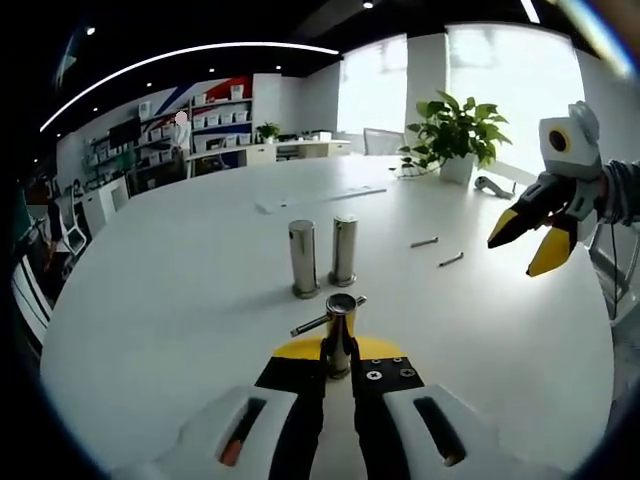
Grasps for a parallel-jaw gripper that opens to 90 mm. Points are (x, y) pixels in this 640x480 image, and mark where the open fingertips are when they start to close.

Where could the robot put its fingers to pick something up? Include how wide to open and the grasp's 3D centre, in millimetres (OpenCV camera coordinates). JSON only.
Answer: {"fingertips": [[277, 260], [327, 257]], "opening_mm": 41, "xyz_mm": [-25, 12, 172]}

